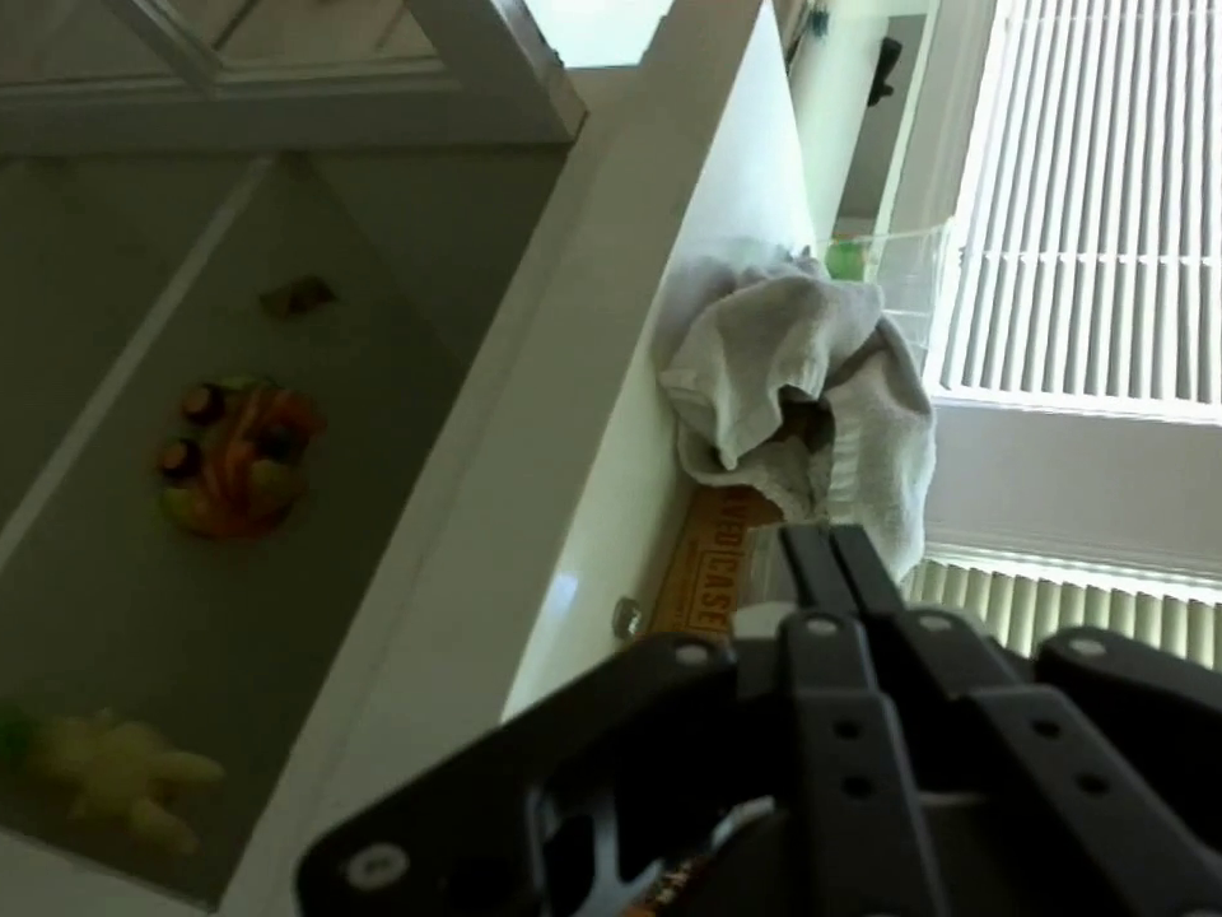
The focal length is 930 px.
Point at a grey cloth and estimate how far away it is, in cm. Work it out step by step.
Pixel: (793, 341)
Endpoints: (773, 502), (878, 288)
Size in the image = sqrt((878 - 773)^2 + (502 - 288)^2) = 238 px
Actual size ≈ 13.1 cm
Distance from the camera = focal length * actual size / size in the image = 930 * 13.1 / 238 = 51.2 cm
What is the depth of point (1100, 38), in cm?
111.8
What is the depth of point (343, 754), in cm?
38.1
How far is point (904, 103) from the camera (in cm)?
109.8
